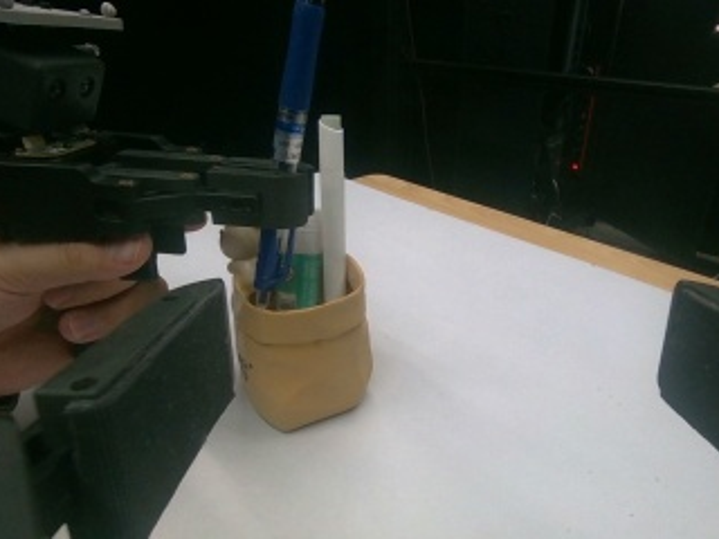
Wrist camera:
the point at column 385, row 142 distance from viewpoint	153.2 cm
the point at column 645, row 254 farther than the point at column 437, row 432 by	154.4 cm
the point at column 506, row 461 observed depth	24.3 cm
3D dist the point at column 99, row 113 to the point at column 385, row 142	79.1 cm
